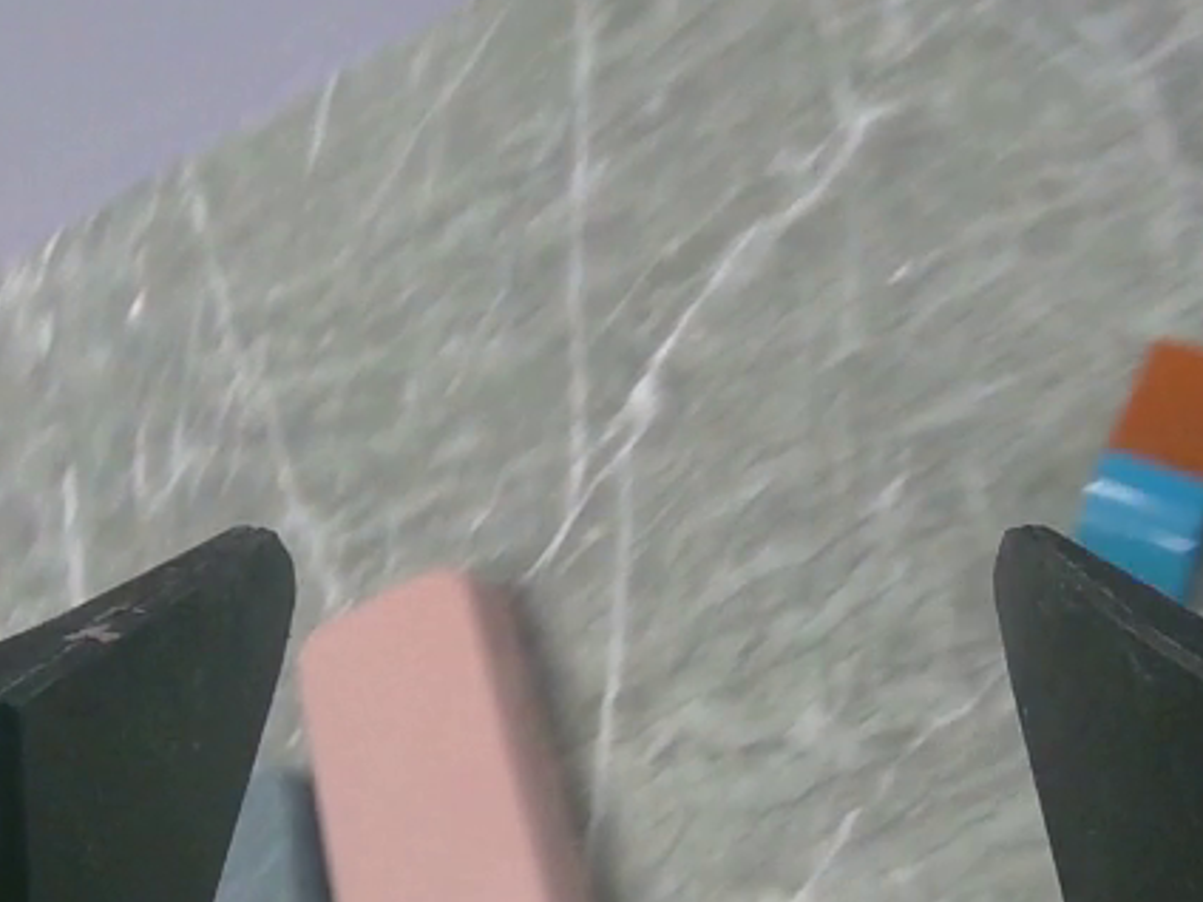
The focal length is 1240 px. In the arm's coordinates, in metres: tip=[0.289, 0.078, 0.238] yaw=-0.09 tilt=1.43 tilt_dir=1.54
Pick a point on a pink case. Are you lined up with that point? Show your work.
Pink case: pixel (449, 849)
Spot straight below the gripper: (1005, 877)
Error right in the image ≈ -0.156 m
Error up in the image ≈ 0.013 m
Image right, in the arm's axes = (cos(yaw), sin(yaw)) = (cos(-0.09), sin(-0.09)) = (0.996, -0.090)
Image up, in the arm's axes = (-sin(yaw), cos(yaw)) = (0.090, 0.996)
Move = error right × image right + error up × image up = -0.156 × (0.996, -0.090) + 0.013 × (0.090, 0.996) = (-0.154, 0.027) m
Goal = tip + move = (0.289, 0.078) + (-0.154, 0.027) = (0.135, 0.105) m
Distance to move = √((-0.154)² + 0.027²) = 0.156 m
Lined up (within 0.02 m)? 0.156 ≥ 0.02, so no
